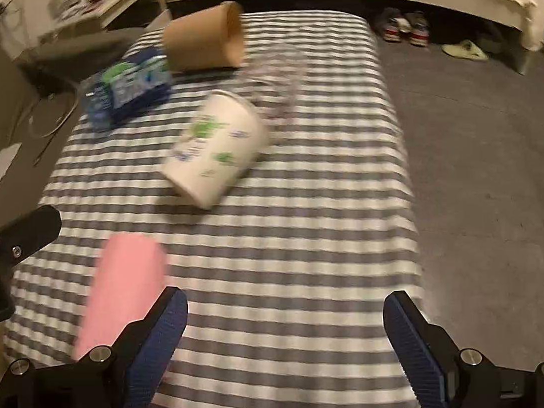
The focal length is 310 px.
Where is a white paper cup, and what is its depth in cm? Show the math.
Location: (226, 135)
Opposite edges: (180, 192), (250, 103)
Apparent span = √((250 - 180)² + (192 - 103)²) = 113 px
Real span ≈ 8.8 cm
Depth = focal length · real span / apparent span = 310 · 8.8 / 113 = 24.1 cm
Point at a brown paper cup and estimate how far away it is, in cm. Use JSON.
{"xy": [207, 38], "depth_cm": 30.7}
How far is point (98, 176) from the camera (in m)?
0.294
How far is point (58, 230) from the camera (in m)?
0.119
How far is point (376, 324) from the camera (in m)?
0.204
